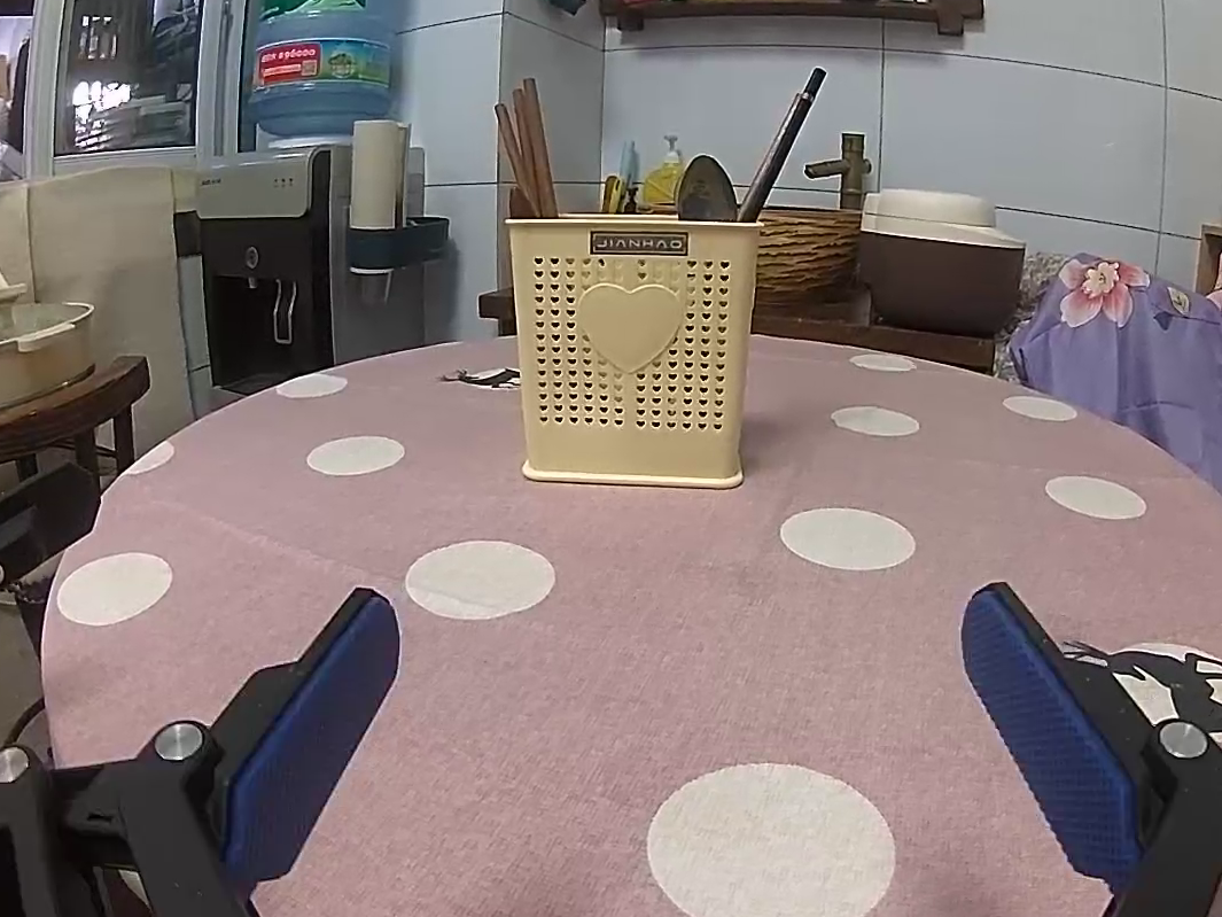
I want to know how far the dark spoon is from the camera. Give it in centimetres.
Looks like 40.7 centimeters.
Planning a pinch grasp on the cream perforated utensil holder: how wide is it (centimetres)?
About 12.9 centimeters.
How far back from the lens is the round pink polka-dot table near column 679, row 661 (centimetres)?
Close to 25.9 centimeters.
